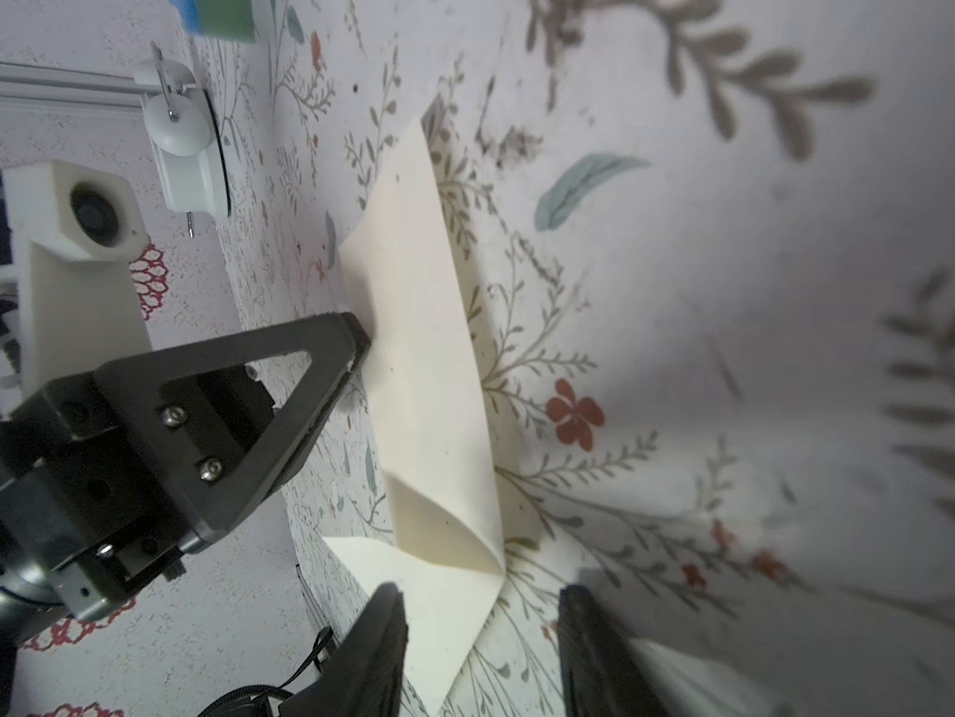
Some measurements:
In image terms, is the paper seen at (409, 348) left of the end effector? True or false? True
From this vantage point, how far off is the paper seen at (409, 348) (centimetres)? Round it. 14
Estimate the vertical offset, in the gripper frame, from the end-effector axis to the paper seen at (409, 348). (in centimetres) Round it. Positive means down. -3
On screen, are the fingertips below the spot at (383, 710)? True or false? False
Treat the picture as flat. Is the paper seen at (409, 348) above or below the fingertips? Above
